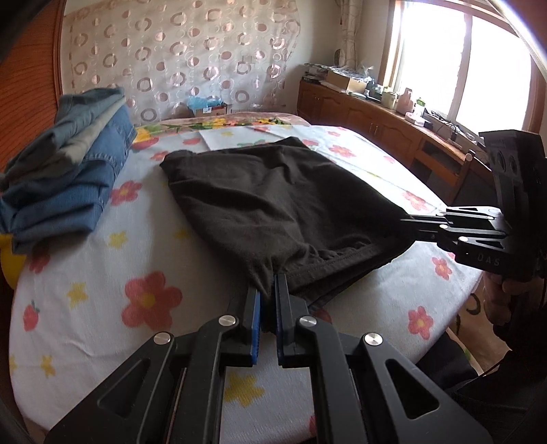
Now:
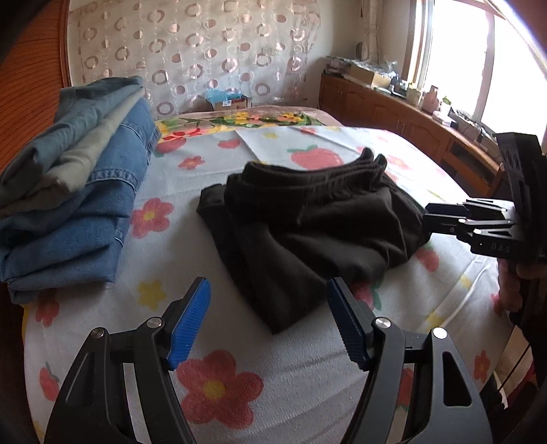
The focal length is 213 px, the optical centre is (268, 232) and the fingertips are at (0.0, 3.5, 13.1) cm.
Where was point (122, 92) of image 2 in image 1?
[109, 100]
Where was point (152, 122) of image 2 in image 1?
[132, 125]
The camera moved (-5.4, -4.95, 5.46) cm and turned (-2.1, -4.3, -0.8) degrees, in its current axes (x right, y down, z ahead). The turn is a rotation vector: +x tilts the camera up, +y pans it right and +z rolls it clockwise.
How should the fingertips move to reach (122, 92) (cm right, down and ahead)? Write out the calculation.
In image 1: (109, 100)
Lens distortion: too large to triangulate
Depth ≈ 15.5 cm
Right of the camera ≈ -16.1 cm
Down from the camera ≈ -15.6 cm
From the fingertips = (right, down, depth) - fingertips = (-16.1, -15.6, 15.5) - (0.0, 3.5, 13.1) = (-16.1, -19.1, 2.4) cm
Between the fingers? no
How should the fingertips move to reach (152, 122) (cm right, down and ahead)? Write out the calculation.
In image 1: (132, 125)
Lens distortion: too large to triangulate
Depth ≈ 20.7 cm
Right of the camera ≈ -14.2 cm
Down from the camera ≈ -13.5 cm
From the fingertips = (right, down, depth) - fingertips = (-14.2, -13.5, 20.7) - (0.0, 3.5, 13.1) = (-14.2, -17.0, 7.6) cm
Between the fingers? no
